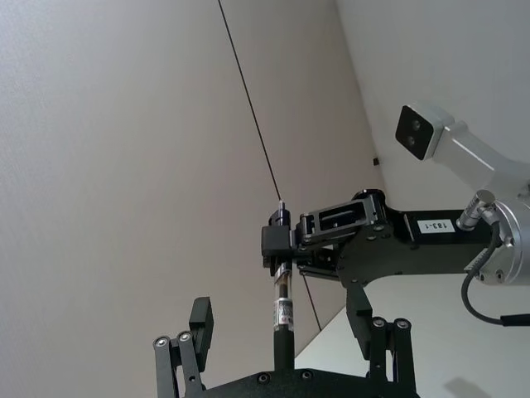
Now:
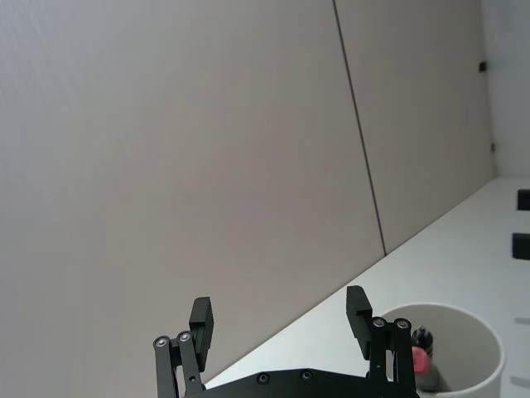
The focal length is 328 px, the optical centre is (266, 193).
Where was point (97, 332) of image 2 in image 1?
out of view
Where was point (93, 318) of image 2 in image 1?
out of view
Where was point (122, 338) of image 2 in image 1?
out of view
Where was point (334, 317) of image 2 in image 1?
out of view
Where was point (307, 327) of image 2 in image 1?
out of view
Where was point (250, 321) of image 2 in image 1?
out of view
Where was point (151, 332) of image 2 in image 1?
out of view
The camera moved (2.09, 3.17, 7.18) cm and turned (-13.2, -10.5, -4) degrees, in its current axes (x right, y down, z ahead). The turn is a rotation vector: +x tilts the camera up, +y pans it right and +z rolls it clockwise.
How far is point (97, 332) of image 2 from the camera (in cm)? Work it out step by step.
In image 1: out of view, so can't triangulate
Depth ~ 39.6 cm
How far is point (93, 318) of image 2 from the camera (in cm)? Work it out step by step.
In image 1: out of view, so can't triangulate
Depth ~ 39.3 cm
